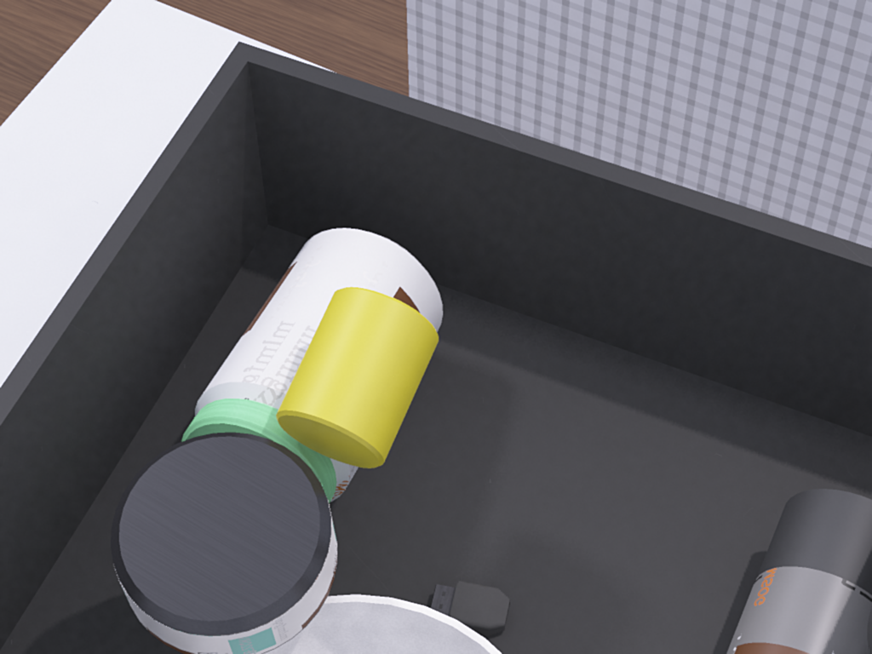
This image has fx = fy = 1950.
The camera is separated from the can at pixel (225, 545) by 0.74 m.
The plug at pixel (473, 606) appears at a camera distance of 0.83 m.
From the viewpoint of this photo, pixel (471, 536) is 0.86 m away.
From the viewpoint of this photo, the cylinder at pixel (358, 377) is 0.76 m away.
